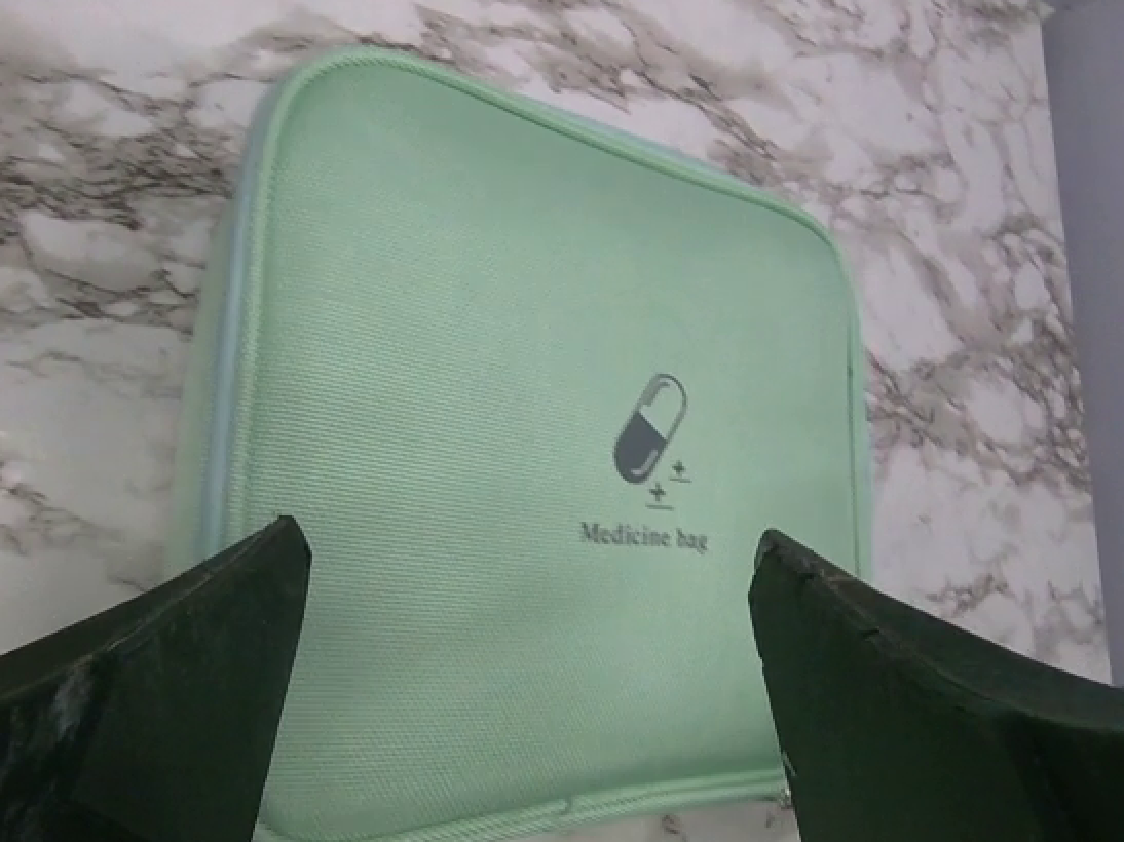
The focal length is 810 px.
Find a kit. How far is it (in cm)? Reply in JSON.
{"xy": [490, 356], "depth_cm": 22.8}
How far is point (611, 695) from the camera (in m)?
0.246
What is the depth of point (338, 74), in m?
0.213
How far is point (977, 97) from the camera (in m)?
0.618
